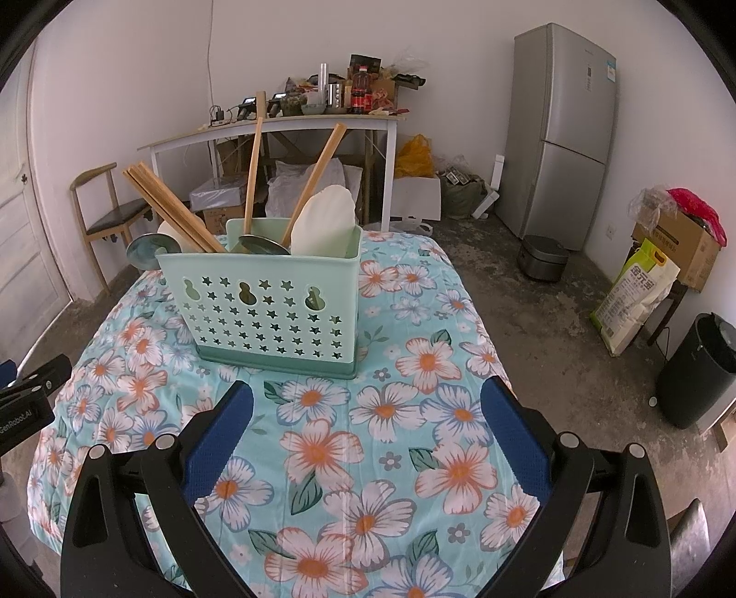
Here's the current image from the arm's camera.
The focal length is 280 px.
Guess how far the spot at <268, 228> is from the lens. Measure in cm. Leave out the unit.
24.5

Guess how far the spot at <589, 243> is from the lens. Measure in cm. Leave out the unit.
164.7

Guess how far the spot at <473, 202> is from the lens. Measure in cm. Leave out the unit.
189.4

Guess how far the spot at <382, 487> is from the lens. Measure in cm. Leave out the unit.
18.8

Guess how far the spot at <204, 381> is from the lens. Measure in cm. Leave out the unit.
25.3

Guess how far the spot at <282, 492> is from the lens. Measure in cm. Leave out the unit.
17.8

